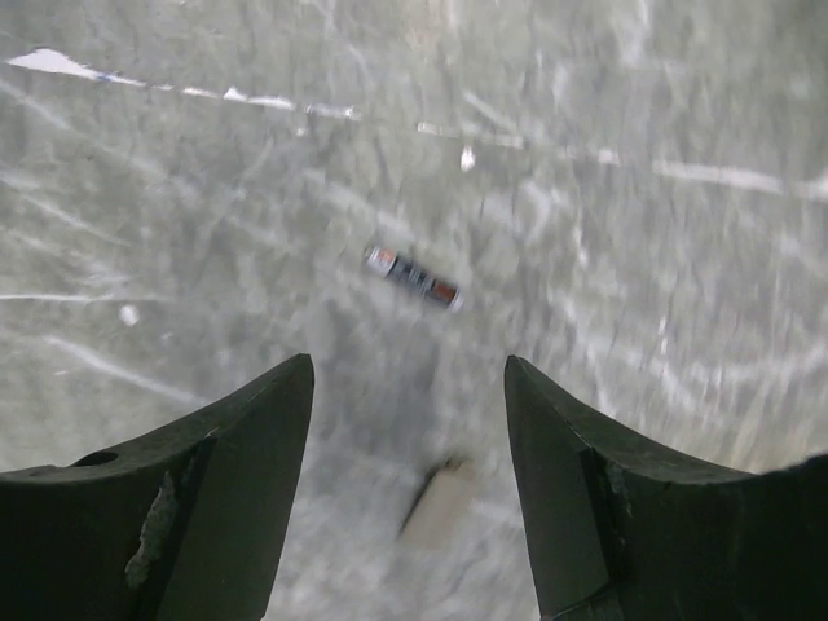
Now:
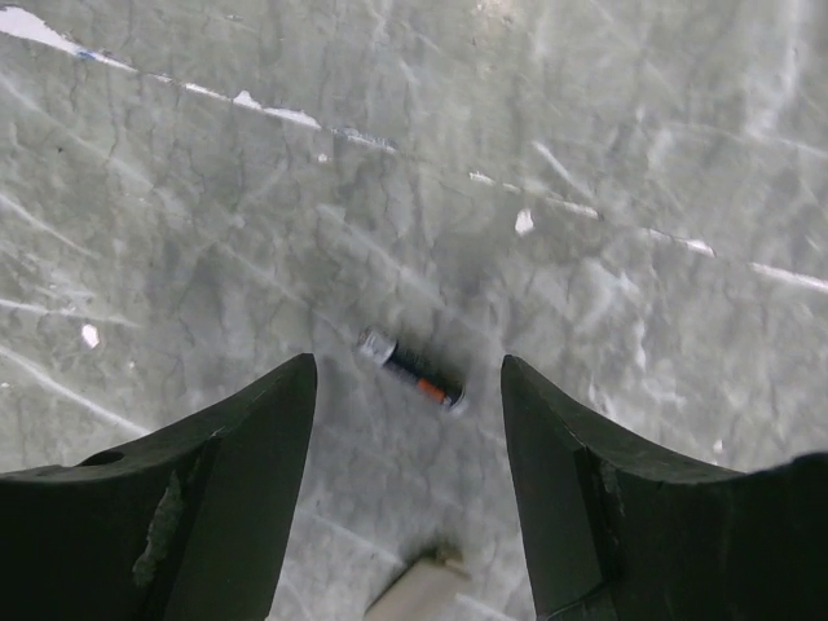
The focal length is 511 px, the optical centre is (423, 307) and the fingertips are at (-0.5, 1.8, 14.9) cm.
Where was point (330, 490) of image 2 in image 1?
[349, 424]
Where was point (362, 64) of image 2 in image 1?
[320, 52]
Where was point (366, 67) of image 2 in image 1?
[324, 55]
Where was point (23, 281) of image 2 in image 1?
[68, 276]
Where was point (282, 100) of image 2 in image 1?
[262, 90]
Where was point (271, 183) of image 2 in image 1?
[262, 158]
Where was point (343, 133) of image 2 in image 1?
[314, 109]
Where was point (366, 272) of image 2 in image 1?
[350, 220]
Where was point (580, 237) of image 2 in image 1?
[513, 164]
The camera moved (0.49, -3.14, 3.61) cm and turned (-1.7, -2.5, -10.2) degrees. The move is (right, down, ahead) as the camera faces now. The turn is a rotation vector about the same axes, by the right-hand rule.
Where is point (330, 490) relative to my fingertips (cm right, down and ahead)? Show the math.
Same point in image 1: (349, 424)
Lens distortion: small
Corrected for the turn = (349, 424) rotated by (1.7, 2.5, 10.2) degrees = (354, 395)
Disparity in y = 395 - 490 = -95 px
Pixels from centre = 395 - 307 = 88 px
Depth = (focal length × move down - pixels from centre × move ahead) / disparity = (511 × (-3.14) - 88 × 3.61) / (-95) = (-1604.54 - 317.68) / (-95) = -1922.22 / (-95) = 20.2 cm
Right of the camera = (x - centre x) × depth / focal length = (330 - 423) × 20.2 / 511 = -3.7 cm
Down from the camera = (y - centre y) × depth / focal length = (490 - 307) × 20.2 / 511 = 7.2 cm
From the fingertips = (right, down, depth) - fingertips = (-3.7, 7.2, 20.2) - (-0.5, 1.8, 14.9) = (-3.2, 5.4, 5.3) cm
Between the fingers? no
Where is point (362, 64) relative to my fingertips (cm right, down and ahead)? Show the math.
Same point in image 1: (320, 52)
Lens distortion: small
Corrected for the turn = (320, 52) rotated by (1.7, 2.5, 10.2) degrees = (390, 22)
Disparity in y = 22 - 64 = -42 px
Pixels from centre = 22 - 307 = -285 px
Depth = (focal length × move down - pixels from centre × move ahead) / disparity = (511 × (-3.14) - (-285) × 3.61) / (-42) = (-1604.54 - (-1028.85)) / (-42) = -575.69 / (-42) = 13.7 cm
Right of the camera = (x - centre x) × depth / focal length = (362 - 423) × 13.7 / 511 = -1.6 cm
Down from the camera = (y - centre y) × depth / focal length = (64 - 307) × 13.7 / 511 = -6.5 cm
From the fingertips = (right, down, depth) - fingertips = (-1.6, -6.5, 13.7) - (-0.5, 1.8, 14.9) = (-1.1, -8.3, -1.2) cm
Between the fingers? no
